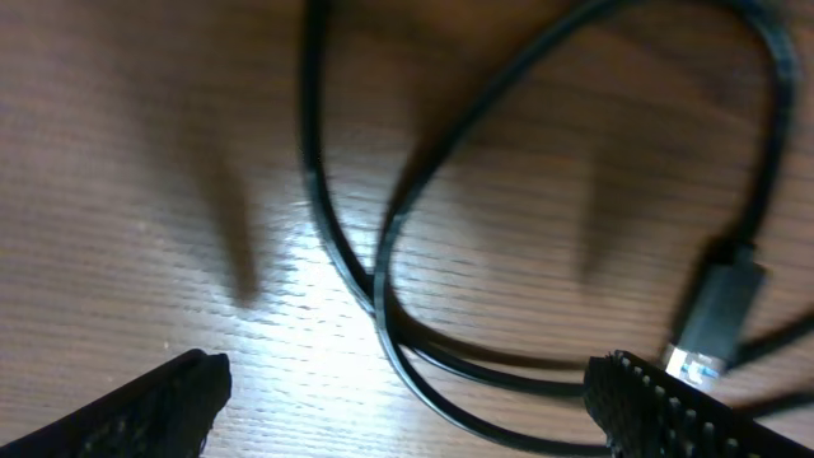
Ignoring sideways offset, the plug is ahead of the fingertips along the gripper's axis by 20 mm.
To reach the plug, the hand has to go right.
